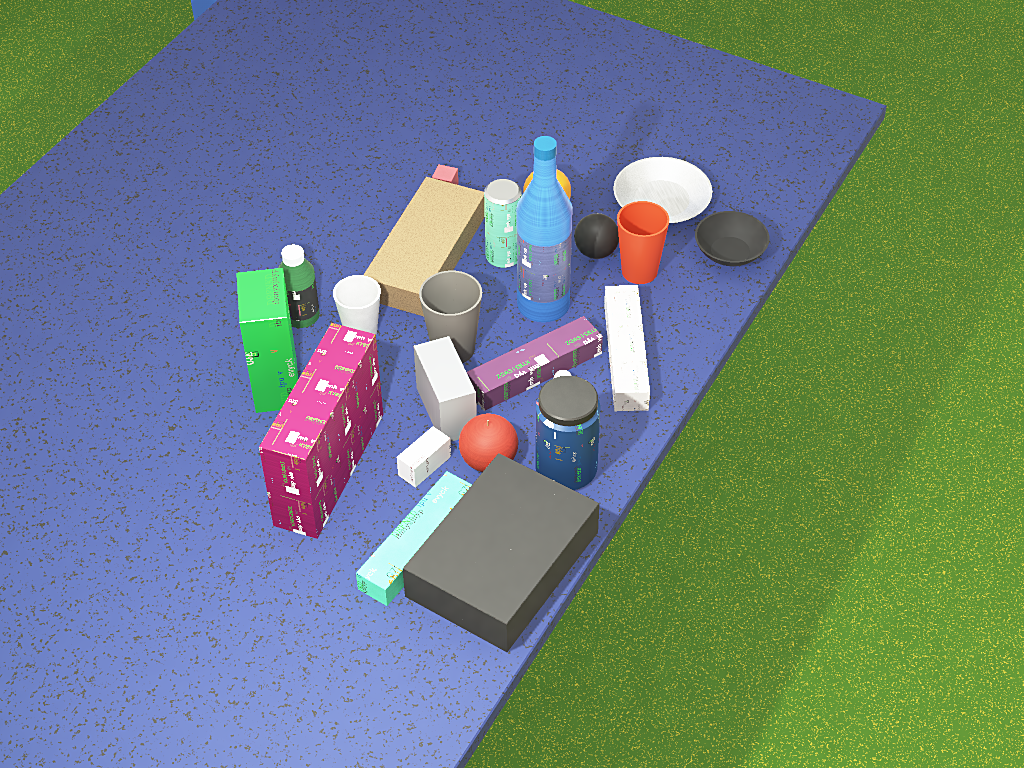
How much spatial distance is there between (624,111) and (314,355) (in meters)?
0.817

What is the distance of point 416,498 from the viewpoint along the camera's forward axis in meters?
2.255

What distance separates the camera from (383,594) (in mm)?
2128

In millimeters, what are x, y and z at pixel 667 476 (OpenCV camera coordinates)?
(300, 179, 3331)

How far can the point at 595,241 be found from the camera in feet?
8.202

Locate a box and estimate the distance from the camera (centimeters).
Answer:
[501, 551], 212.1 centimeters

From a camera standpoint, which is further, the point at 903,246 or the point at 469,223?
the point at 903,246

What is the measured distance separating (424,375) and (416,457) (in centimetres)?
11.8

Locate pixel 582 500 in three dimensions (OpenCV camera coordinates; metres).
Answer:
(0.089, 0.147, 2.173)

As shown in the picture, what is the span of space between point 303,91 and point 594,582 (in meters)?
1.038

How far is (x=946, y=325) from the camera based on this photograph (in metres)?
3.590

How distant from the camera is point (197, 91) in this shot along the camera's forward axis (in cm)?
281.0

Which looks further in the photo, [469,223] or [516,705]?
[516,705]

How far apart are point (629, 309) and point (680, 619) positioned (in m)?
0.880

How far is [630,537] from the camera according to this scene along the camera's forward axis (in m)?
3.236

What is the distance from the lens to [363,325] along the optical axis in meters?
2.405

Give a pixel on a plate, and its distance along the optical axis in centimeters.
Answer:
[665, 186], 264.5 centimeters

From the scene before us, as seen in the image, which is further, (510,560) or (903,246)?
(903,246)

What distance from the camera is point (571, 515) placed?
7.077 ft
